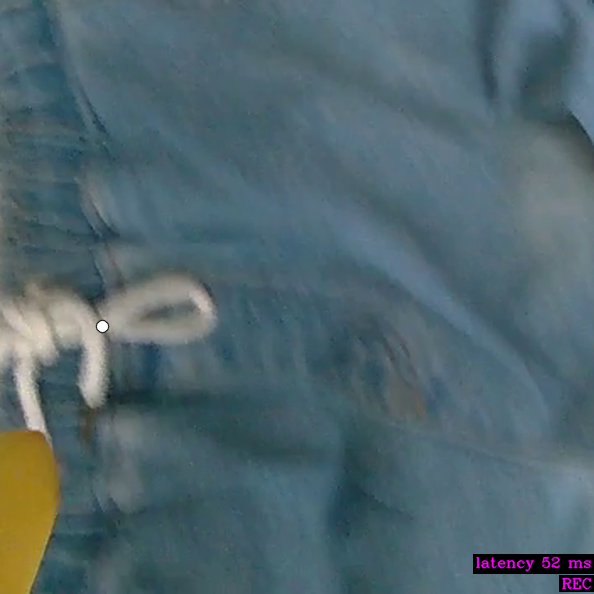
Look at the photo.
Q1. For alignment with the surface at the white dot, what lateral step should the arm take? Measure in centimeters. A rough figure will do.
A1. Left: 11 centimetres

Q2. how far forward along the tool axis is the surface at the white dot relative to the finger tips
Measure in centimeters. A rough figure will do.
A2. Around 15 centimetres

